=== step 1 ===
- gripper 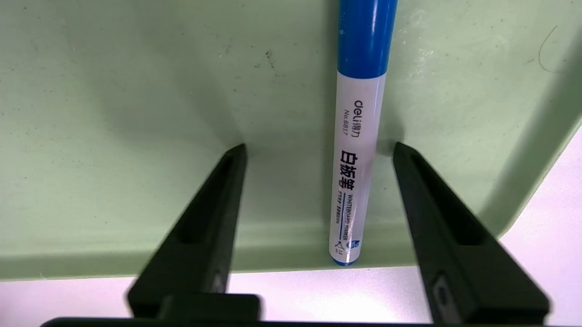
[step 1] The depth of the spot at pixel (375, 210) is 154 millimeters.
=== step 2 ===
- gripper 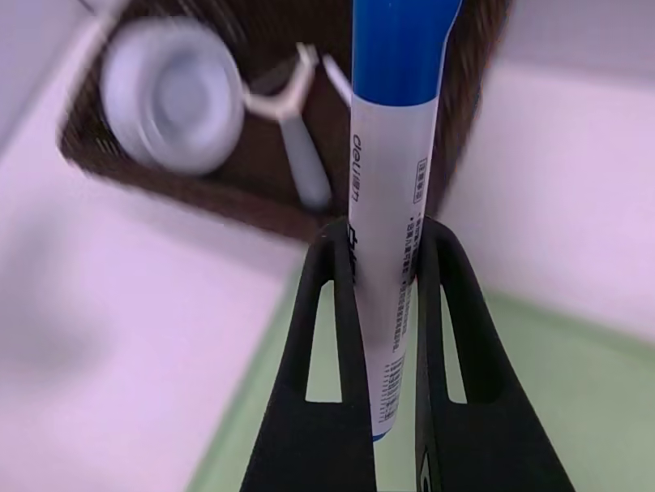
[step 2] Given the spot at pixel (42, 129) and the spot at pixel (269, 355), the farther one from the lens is the spot at pixel (42, 129).
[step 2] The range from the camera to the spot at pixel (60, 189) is 550 millimeters.
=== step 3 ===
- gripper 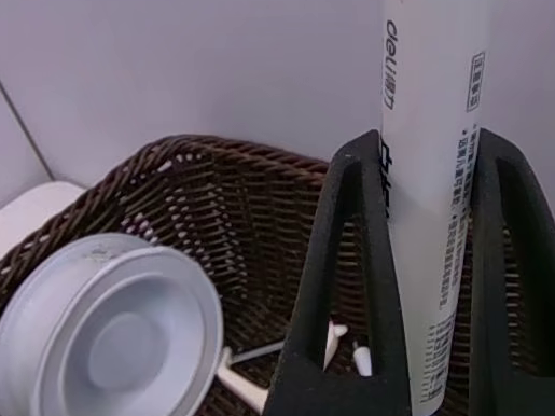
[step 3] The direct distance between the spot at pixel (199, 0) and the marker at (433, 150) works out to 277 millimeters.
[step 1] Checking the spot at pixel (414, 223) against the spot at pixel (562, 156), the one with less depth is the spot at pixel (414, 223).
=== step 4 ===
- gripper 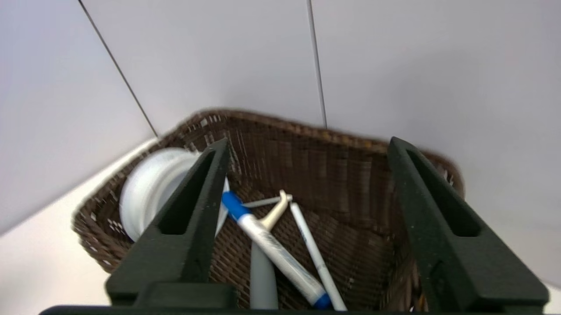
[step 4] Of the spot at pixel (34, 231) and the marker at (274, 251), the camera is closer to the marker at (274, 251).
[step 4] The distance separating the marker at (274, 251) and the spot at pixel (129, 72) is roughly 413 millimeters.
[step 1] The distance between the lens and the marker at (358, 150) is 110 millimeters.
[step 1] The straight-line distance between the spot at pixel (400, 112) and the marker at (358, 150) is 26 millimeters.
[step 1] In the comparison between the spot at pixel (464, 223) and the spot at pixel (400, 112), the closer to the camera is the spot at pixel (464, 223).
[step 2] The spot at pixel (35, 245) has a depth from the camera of 524 millimeters.
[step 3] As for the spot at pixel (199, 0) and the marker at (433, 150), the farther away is the spot at pixel (199, 0).
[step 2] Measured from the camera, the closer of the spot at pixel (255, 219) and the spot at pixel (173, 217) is the spot at pixel (255, 219).
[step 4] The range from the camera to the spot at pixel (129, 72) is 504 millimeters.
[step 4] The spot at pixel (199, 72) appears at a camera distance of 382 millimeters.
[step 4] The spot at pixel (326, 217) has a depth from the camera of 366 millimeters.
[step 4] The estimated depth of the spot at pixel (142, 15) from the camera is 379 millimeters.
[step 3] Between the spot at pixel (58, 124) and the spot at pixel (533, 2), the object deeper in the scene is the spot at pixel (58, 124).
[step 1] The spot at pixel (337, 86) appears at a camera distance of 102 millimeters.
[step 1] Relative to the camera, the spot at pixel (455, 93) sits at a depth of 115 millimeters.
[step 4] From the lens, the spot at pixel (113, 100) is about 525 millimeters away.
